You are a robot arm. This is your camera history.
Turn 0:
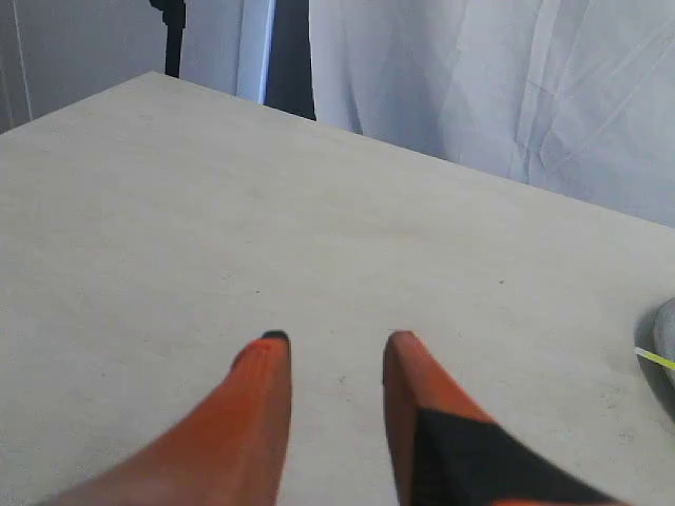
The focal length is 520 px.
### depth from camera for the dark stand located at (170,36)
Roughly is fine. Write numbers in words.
Seven hundred sixteen millimetres

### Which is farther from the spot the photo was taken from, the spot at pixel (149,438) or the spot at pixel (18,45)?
The spot at pixel (18,45)

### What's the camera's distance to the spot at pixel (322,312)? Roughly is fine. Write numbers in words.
Three hundred seventy-nine millimetres

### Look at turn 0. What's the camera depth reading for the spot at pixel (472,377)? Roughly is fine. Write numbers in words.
Three hundred fifty-five millimetres

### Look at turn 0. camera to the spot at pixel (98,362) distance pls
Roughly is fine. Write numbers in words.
Three hundred twelve millimetres

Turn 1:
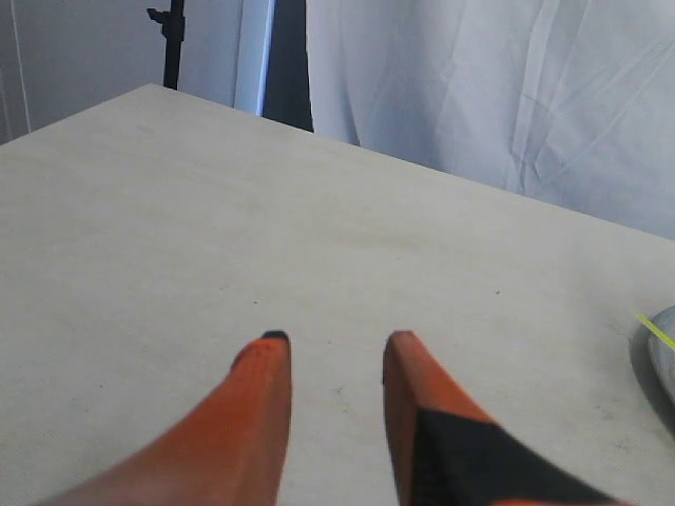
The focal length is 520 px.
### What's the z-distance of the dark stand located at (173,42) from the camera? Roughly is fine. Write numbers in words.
Seven hundred fifteen millimetres

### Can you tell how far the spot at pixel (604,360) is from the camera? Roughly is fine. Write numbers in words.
Four hundred three millimetres

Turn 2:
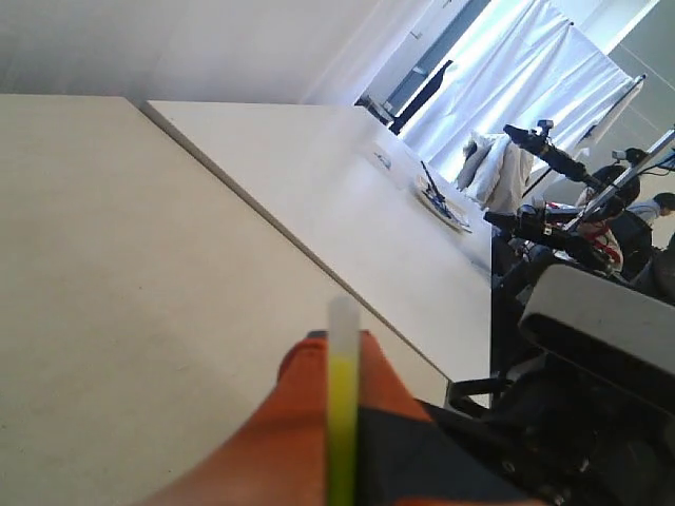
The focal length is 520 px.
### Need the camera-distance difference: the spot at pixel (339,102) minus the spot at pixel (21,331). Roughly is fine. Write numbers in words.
One thousand four hundred sixteen millimetres

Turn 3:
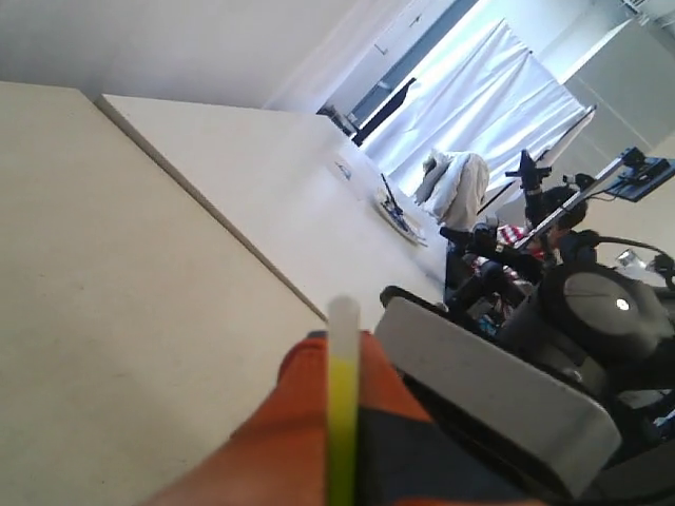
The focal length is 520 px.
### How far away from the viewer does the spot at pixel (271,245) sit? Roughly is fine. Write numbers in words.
Eight hundred sixty-four millimetres

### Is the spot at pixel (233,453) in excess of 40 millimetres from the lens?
Yes

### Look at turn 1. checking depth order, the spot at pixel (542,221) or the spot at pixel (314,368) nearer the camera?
The spot at pixel (314,368)

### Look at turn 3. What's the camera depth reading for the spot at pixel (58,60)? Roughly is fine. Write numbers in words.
Eight hundred fifteen millimetres

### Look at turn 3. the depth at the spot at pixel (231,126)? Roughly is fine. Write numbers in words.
One thousand one hundred seventy-two millimetres

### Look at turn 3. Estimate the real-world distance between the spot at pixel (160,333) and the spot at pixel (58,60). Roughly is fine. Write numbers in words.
Five hundred twenty-six millimetres

